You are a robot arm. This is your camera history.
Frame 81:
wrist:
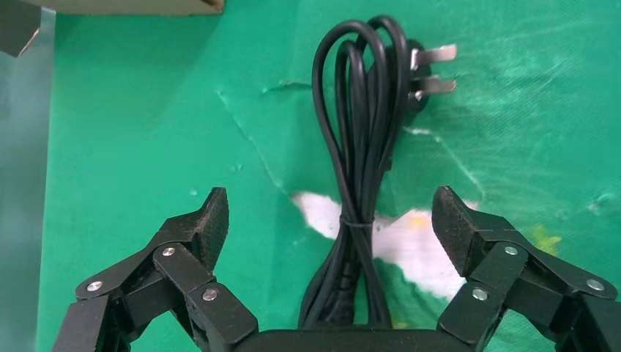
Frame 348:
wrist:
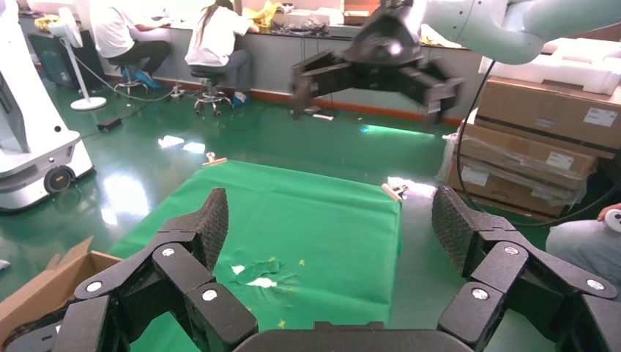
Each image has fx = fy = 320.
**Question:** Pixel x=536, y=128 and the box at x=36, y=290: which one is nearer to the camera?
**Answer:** The box at x=36, y=290

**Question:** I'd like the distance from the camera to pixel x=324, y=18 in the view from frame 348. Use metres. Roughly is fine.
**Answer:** Around 3.06 meters

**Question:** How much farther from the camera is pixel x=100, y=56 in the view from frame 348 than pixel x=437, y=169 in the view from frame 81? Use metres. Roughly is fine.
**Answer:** 3.61 meters

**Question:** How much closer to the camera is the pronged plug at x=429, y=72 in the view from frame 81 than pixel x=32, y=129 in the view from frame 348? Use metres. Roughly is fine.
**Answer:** 1.74 meters

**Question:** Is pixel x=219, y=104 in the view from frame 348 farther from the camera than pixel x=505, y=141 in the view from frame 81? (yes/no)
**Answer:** Yes

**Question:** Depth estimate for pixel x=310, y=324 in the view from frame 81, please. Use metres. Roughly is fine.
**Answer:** Around 0.19 meters

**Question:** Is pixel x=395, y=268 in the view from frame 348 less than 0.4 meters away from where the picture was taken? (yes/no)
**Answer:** No

